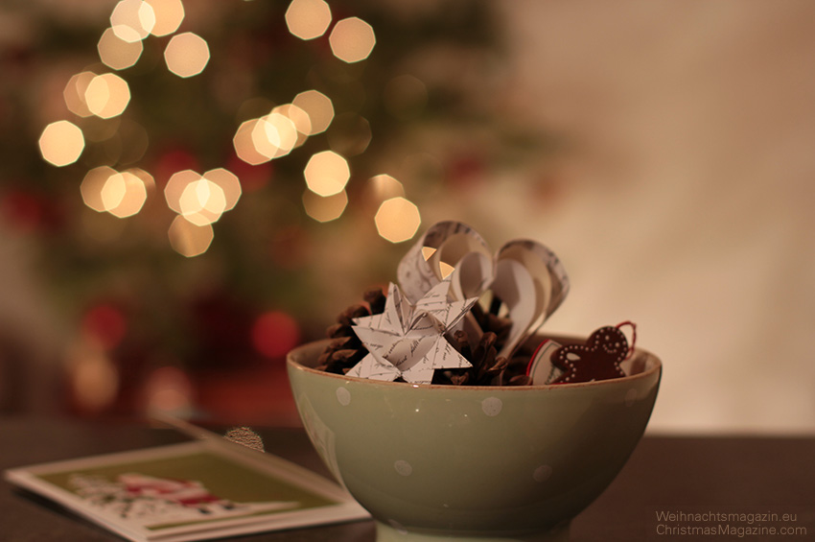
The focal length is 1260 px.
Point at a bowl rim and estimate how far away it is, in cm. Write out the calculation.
Pixel: (642, 374)
Opposite edges: (286, 363), (660, 374)
Apparent span = √((660 - 286)² + (374 - 363)²) = 374 px
Physical span ≈ 15.1 cm
Depth = focal length × physical span / apparent span = 1260 × 15.1 / 374 = 50.9 cm
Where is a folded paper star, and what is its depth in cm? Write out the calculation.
Pixel: (410, 337)
Opposite edges: (348, 373), (477, 297)
Apparent span = √((477 - 348)² + (373 - 297)²) = 150 px
Physical span ≈ 5.8 cm
Depth = focal length × physical span / apparent span = 1260 × 5.8 / 150 = 48.7 cm
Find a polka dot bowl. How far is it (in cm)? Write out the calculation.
Pixel: (475, 447)
Opposite edges: (314, 444), (633, 447)
Apparent span = √((633 - 314)² + (447 - 444)²) = 319 px
Physical span ≈ 11.8 cm
Depth = focal length × physical span / apparent span = 1260 × 11.8 / 319 = 46.6 cm
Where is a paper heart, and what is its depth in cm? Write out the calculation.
Pixel: (487, 271)
Opposite edges: (408, 250), (564, 298)
Apparent span = √((564 - 408)² + (298 - 250)²) = 163 px
Physical span ≈ 7.1 cm
Depth = focal length × physical span / apparent span = 1260 × 7.1 / 163 = 54.9 cm
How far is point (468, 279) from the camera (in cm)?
54.3
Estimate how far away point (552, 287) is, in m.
0.549
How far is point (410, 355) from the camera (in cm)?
48.6
